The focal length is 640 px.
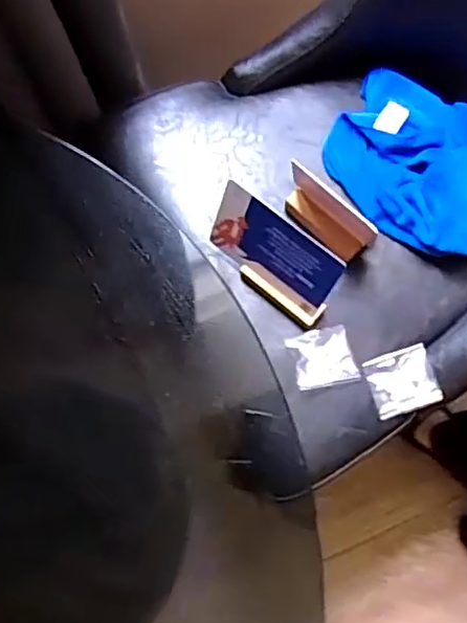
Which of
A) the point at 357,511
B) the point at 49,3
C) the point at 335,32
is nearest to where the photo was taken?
the point at 49,3

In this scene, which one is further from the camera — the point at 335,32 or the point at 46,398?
the point at 46,398

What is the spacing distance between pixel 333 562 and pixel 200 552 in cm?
25.2

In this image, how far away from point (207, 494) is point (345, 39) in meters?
0.854

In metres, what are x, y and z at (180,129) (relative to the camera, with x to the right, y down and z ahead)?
(-0.064, -0.225, 0.776)

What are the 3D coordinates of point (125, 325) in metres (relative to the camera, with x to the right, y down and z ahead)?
(-0.198, 0.021, 1.205)

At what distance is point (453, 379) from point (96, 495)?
0.741 metres

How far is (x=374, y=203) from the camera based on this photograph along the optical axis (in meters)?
0.737

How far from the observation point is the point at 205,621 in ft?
3.857

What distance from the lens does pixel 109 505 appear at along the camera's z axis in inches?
47.41

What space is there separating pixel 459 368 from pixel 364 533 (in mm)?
511

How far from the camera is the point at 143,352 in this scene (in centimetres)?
122.8

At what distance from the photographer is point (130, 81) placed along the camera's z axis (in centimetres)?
84.4

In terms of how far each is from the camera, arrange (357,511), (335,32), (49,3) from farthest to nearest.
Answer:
1. (357,511)
2. (335,32)
3. (49,3)

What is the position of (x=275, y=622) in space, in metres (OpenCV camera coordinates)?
(0.077, 0.538, 1.175)

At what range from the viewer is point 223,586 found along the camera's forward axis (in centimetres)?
119.4

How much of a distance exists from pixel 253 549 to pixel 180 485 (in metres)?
0.177

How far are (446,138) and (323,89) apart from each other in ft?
0.563

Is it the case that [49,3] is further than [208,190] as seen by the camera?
No

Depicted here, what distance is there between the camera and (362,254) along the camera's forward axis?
0.749 m

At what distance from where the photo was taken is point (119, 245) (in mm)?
1129

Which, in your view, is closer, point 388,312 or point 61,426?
point 388,312

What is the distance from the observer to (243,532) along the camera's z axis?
48.53 inches
